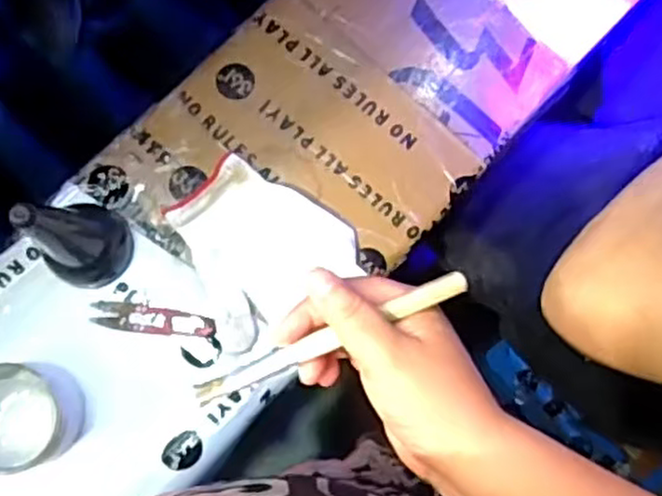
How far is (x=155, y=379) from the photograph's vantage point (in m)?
0.612

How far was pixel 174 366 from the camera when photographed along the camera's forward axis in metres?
0.615

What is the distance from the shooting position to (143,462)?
1.989 feet

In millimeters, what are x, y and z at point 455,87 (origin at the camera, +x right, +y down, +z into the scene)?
(115, -148, 673)

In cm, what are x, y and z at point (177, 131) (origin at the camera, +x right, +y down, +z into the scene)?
(-13.5, -10.2, 65.5)

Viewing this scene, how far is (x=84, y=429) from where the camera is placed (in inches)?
24.02

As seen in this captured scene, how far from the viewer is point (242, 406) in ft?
1.998

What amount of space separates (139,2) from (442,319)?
0.533 m

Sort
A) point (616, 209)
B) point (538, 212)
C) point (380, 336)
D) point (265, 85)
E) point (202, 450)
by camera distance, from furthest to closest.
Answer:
point (538, 212)
point (265, 85)
point (202, 450)
point (616, 209)
point (380, 336)

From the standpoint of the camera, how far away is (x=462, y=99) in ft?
2.202

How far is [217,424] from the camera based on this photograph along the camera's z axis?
60.8 cm

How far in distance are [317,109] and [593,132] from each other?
0.338 metres

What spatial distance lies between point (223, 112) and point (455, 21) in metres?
0.229

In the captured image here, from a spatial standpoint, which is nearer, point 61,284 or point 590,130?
point 61,284

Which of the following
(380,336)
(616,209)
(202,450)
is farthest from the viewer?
(202,450)

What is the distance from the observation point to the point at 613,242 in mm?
448

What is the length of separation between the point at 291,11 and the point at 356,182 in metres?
0.170

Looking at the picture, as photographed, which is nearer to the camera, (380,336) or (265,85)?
(380,336)

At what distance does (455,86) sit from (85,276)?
36.6 centimetres

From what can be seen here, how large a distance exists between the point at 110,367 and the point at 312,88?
0.973 ft

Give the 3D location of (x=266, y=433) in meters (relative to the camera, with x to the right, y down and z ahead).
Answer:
(-0.105, 0.302, 1.196)

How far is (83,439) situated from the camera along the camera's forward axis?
0.612m

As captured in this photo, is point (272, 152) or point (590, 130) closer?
point (272, 152)
